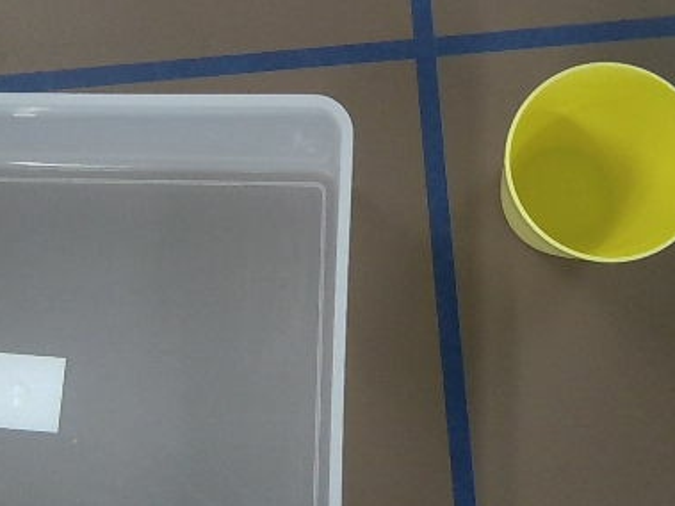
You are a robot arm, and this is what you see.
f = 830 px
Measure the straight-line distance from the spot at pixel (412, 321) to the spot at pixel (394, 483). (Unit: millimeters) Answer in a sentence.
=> Between the spot at pixel (412, 321) and the spot at pixel (394, 483), the distance is 74 millimeters.
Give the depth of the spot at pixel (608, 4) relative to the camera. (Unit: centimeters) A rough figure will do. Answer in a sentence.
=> Looking through the camera, the spot at pixel (608, 4) is about 40 centimeters away.
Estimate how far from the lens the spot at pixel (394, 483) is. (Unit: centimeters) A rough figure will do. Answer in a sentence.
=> The camera sees the spot at pixel (394, 483) at a depth of 38 centimeters.
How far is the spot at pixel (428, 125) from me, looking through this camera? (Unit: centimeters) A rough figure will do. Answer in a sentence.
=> In this image, the depth of the spot at pixel (428, 125) is roughly 40 centimeters.
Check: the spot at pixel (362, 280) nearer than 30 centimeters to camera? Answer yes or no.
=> No.
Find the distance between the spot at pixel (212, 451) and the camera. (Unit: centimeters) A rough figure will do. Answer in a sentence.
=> From the viewpoint of this photo, the spot at pixel (212, 451) is 39 centimeters away.
